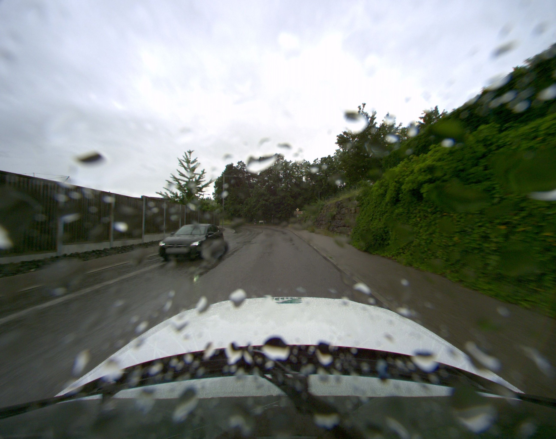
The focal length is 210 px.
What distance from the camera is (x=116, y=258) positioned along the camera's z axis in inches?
336

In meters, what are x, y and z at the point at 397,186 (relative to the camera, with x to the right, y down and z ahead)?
(4.26, -1.15, 7.69)

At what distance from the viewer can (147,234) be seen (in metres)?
13.7

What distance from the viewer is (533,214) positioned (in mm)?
3605

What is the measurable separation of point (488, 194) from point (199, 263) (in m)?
9.32

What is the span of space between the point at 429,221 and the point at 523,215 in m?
2.37

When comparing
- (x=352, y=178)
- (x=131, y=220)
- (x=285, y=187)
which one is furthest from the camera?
(x=285, y=187)

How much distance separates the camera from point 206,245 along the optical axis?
8985mm

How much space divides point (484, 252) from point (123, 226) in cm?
1500

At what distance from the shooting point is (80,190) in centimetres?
916

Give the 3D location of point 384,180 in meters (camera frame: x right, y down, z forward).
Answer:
(4.71, -1.72, 9.53)

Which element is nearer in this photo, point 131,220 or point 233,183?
point 131,220

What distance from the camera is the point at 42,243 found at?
7735 mm

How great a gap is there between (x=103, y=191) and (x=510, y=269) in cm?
1461

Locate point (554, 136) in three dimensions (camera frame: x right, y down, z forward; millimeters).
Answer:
(4788, -1426, 3658)

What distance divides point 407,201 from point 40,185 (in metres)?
13.4

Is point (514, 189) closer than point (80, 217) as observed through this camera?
Yes

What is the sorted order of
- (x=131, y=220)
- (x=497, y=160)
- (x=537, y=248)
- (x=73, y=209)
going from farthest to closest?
(x=131, y=220), (x=73, y=209), (x=497, y=160), (x=537, y=248)

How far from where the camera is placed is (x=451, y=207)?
216 inches

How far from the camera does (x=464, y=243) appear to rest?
4.71 m

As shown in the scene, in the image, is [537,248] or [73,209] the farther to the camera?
[73,209]

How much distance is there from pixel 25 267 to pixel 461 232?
1231 cm

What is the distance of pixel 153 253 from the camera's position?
9.97 meters
